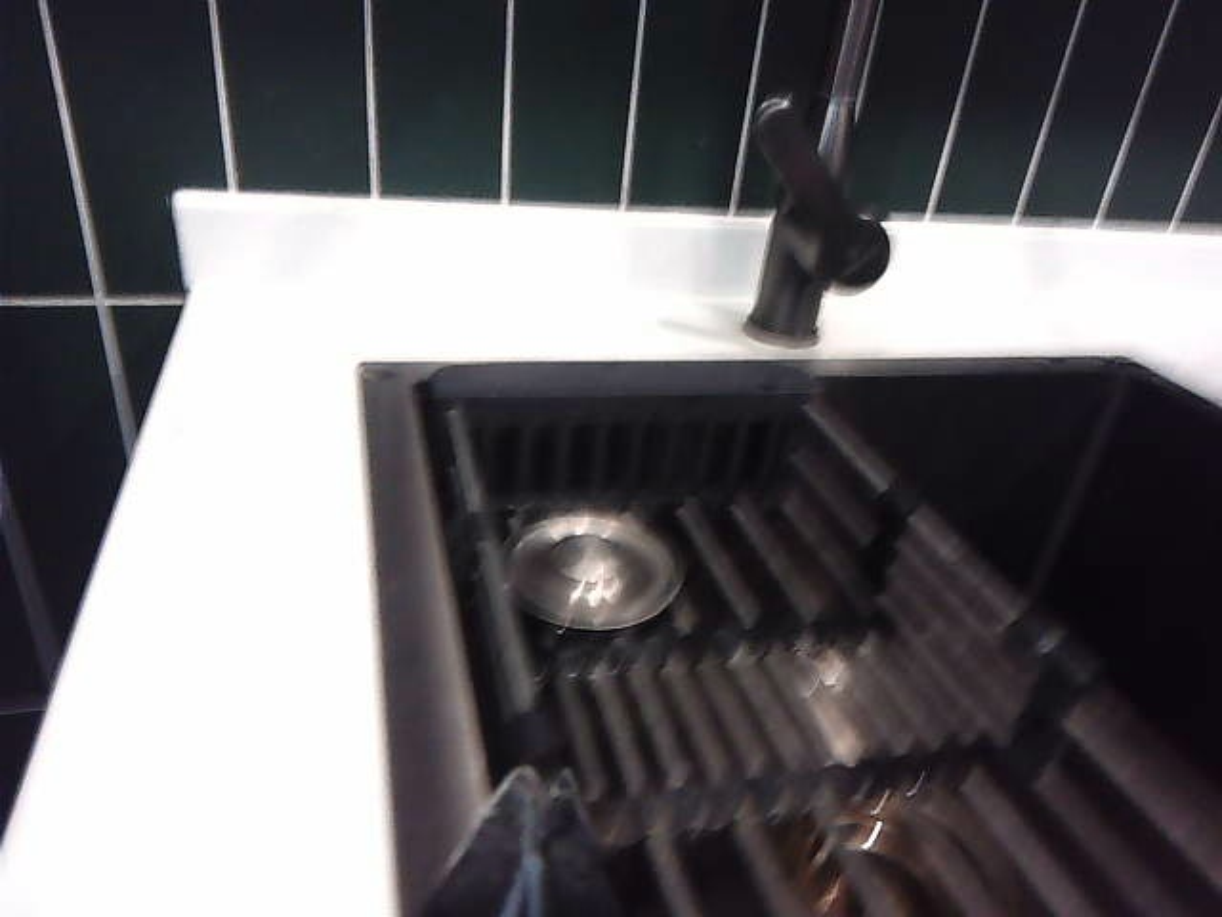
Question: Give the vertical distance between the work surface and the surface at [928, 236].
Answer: 0.048 m

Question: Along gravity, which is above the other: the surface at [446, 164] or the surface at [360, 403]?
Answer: The surface at [446, 164]

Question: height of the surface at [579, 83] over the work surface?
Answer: 0.128 m

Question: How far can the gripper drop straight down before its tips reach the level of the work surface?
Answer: 0.110 m

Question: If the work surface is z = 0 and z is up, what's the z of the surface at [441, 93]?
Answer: 0.117 m

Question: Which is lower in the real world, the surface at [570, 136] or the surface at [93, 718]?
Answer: The surface at [93, 718]

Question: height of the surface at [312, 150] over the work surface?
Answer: 0.081 m

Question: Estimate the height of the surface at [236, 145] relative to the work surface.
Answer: 0.082 m

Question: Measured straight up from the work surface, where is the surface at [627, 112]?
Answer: 0.114 m

